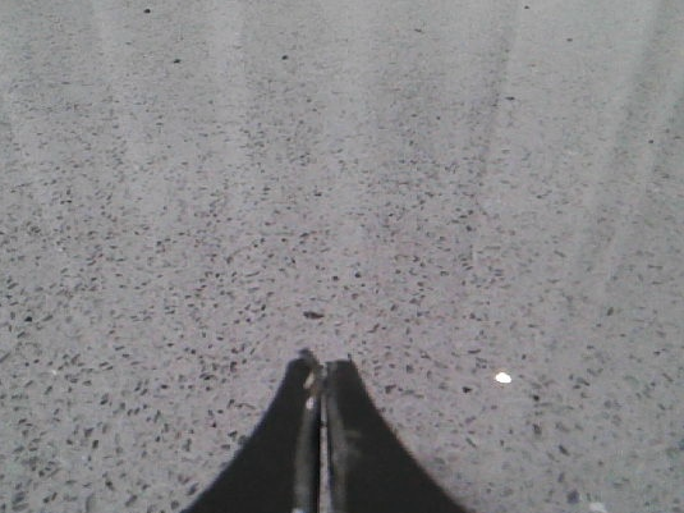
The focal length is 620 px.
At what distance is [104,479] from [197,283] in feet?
0.23

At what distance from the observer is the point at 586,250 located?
22.0 centimetres

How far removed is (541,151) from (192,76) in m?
0.18

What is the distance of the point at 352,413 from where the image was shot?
3.52 inches

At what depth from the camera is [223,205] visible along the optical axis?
0.24 metres

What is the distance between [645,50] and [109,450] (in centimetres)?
35.7

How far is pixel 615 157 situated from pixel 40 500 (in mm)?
244

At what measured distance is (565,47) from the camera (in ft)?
1.21

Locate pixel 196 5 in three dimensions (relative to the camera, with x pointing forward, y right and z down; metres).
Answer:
(0.419, -0.099, -0.170)

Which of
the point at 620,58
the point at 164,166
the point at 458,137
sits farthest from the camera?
the point at 620,58

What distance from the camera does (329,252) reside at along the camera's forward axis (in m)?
0.22

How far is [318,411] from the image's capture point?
0.314 feet

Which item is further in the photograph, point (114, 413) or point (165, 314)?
point (165, 314)

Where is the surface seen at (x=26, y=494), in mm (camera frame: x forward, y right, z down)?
(144, -72, 54)

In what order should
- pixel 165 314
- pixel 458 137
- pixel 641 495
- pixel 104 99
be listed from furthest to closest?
1. pixel 104 99
2. pixel 458 137
3. pixel 165 314
4. pixel 641 495

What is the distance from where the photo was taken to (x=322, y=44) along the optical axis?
0.37 meters

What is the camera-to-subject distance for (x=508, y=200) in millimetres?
243

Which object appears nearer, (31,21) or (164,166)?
(164,166)

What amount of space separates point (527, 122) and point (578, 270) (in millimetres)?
107

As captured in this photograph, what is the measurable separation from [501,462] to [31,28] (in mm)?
372

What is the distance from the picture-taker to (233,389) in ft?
0.55

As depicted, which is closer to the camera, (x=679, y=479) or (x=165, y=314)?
(x=679, y=479)

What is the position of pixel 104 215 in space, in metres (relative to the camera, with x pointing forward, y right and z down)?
(0.229, -0.088, -0.015)
